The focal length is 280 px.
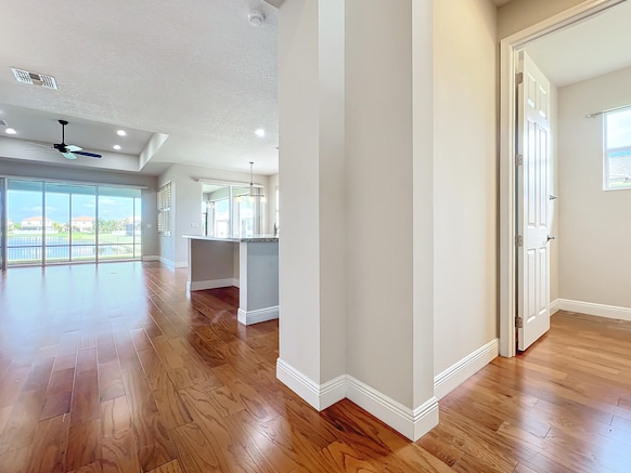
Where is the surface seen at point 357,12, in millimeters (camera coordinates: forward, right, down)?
(1576, 241, -1292)

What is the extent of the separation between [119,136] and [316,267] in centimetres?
702

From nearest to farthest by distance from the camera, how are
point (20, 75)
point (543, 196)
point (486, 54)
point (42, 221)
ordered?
point (486, 54) < point (543, 196) < point (20, 75) < point (42, 221)

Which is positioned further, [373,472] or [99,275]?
[99,275]

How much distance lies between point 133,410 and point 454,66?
110 inches

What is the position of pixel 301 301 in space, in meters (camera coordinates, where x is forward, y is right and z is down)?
(1.69, -0.08, 0.38)

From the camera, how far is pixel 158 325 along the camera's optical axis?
298 cm

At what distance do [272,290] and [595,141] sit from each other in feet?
13.4

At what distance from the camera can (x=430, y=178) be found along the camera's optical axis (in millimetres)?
1409

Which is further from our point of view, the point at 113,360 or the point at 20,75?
the point at 20,75

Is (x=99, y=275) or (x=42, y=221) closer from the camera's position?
(x=99, y=275)

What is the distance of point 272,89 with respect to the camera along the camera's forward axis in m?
3.57

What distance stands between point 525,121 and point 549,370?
187cm

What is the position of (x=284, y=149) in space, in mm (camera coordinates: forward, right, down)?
(1810, -199, -566)

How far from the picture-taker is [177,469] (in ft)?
3.92

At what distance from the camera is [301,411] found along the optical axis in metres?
1.56

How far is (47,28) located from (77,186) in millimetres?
7090

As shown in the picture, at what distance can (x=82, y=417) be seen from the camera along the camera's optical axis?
1539 mm

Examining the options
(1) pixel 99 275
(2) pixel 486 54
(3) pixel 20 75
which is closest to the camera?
(2) pixel 486 54

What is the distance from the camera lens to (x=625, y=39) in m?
2.44

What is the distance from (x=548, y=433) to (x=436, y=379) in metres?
0.52

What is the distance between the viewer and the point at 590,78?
10.2 ft

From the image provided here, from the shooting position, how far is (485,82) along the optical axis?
204 centimetres
